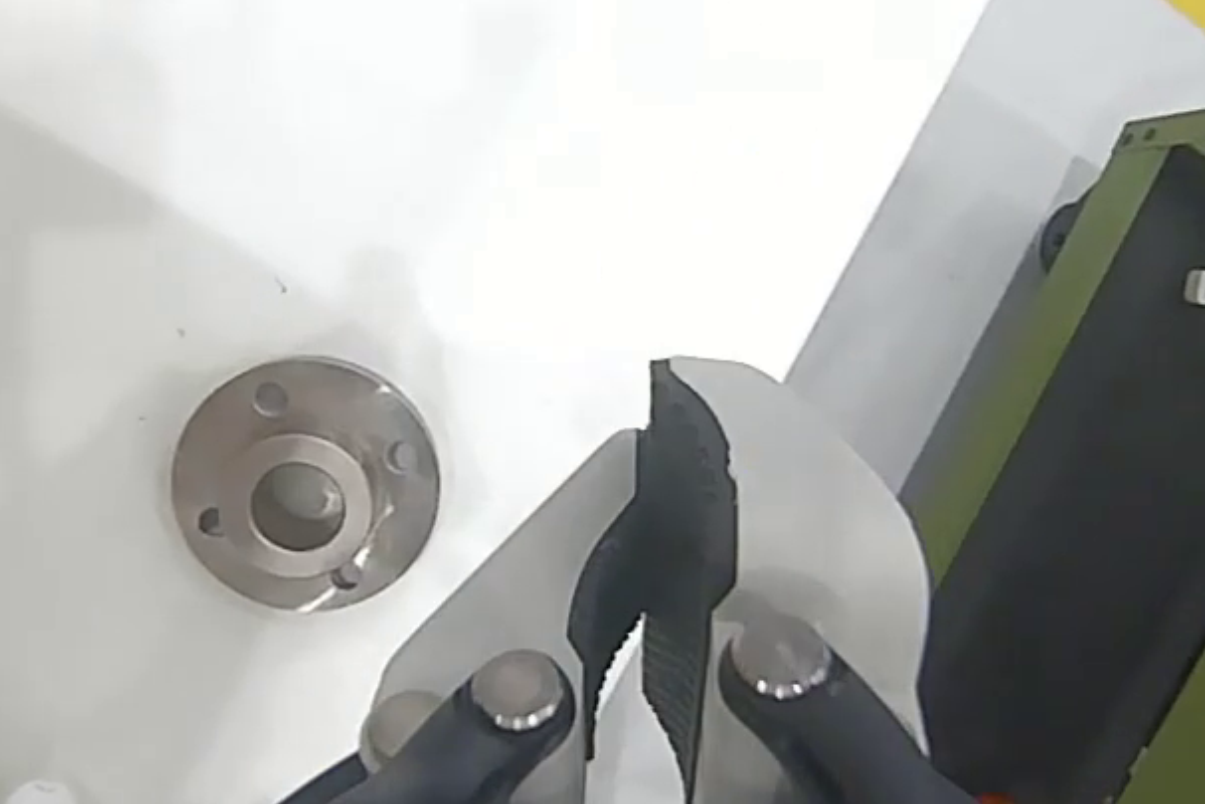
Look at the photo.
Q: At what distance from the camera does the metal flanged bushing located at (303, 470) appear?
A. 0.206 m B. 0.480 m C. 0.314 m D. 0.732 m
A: A.
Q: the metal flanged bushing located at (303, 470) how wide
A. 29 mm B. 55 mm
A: B.
